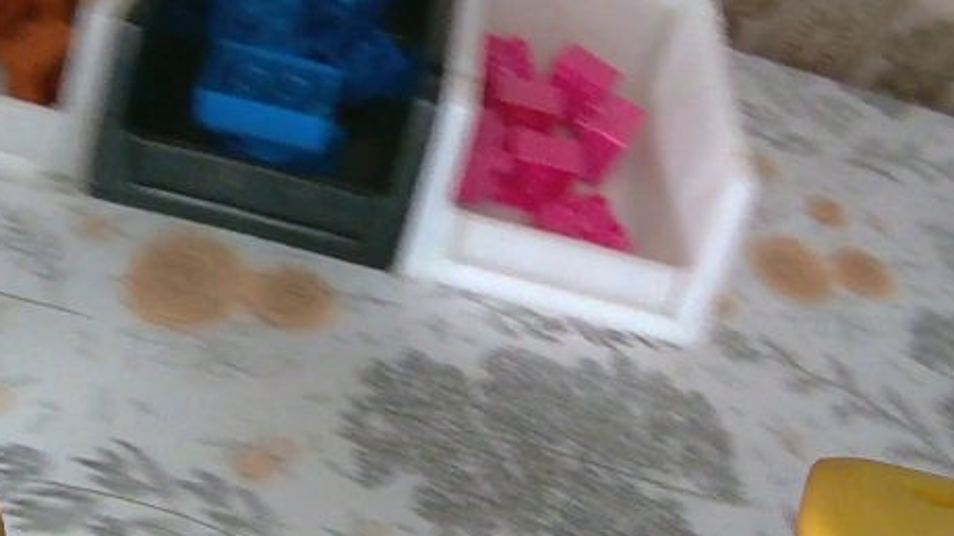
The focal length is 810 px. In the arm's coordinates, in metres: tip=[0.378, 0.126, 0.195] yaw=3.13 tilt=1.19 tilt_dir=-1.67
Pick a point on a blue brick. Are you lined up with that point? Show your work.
Blue brick: pixel (267, 96)
Spot straight below the gripper: below the picture
Error right in the picture ≈ -0.023 m
Error up in the picture ≈ 0.204 m
Picture right, in the arm's axes = (cos(yaw), sin(yaw)) = (cos(3.13), sin(3.13)) = (-1.000, 0.012)
Picture up, in the arm's axes = (-sin(yaw), cos(yaw)) = (-0.012, -1.000)
Move = error right * picture right + error up * picture up = -0.023 * (-1.000, 0.012) + 0.204 * (-0.012, -1.000) = (0.021, -0.204) m
New position = tip + move = (0.378, 0.126) + (0.021, -0.204) = (0.399, -0.078) m
Distance to move = sqrt(0.021^2 + (-0.204)^2) = 0.205 m
Lined up (within 0.02 m)? 0.205 >= 0.02, so no
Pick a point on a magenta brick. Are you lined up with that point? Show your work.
Magenta brick: pixel (580, 73)
Spot straight below the gripper: below the picture
Error right in the picture ≈ 0.123 m
Error up in the picture ≈ 0.272 m
Picture right, in the arm's axes = (cos(yaw), sin(yaw)) = (cos(3.13), sin(3.13)) = (-1.000, 0.012)
Picture up, in the arm's axes = (-sin(yaw), cos(yaw)) = (-0.012, -1.000)
Move = error right * picture right + error up * picture up = 0.123 * (-1.000, 0.012) + 0.272 * (-0.012, -1.000) = (-0.126, -0.271) m
New position = tip + move = (0.378, 0.126) + (-0.126, -0.271) = (0.252, -0.145) m
Distance to move = sqrt((-0.126)^2 + (-0.271)^2) = 0.299 m
Lined up (within 0.02 m)? 0.299 >= 0.02, so no
